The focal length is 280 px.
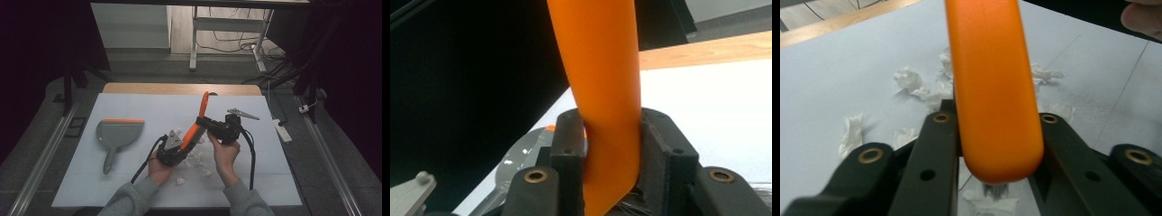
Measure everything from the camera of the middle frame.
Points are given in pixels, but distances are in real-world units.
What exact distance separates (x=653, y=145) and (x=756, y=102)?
265mm

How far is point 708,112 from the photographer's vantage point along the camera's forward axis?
12.77 inches

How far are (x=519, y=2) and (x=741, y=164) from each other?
0.65m

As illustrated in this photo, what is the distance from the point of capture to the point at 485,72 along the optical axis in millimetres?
662

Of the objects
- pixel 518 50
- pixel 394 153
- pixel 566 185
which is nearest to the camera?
pixel 566 185

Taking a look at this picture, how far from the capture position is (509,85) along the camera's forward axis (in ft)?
2.29

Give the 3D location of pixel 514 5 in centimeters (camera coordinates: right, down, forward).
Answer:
(-16.8, -25.6, 71.1)

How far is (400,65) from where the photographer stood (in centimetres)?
56.2

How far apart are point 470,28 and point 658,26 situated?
63.9cm

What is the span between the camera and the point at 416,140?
22.76 inches

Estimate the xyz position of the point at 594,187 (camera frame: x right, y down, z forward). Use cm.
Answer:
(0.5, 2.9, 9.9)

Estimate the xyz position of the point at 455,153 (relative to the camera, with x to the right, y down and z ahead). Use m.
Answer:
(-0.280, 0.102, 0.619)

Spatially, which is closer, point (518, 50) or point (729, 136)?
point (729, 136)

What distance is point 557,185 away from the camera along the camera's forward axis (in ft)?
0.22

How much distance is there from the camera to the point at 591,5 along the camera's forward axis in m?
0.08

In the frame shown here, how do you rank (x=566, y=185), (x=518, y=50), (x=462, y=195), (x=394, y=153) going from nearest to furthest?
(x=566, y=185), (x=394, y=153), (x=462, y=195), (x=518, y=50)

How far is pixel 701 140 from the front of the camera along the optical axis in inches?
11.76

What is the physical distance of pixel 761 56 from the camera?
37.3 cm

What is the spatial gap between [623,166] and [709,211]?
0.04 metres

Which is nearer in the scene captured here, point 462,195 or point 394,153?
point 394,153

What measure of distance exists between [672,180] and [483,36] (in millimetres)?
664

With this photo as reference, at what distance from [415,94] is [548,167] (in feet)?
1.98

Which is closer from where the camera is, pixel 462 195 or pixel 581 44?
pixel 581 44
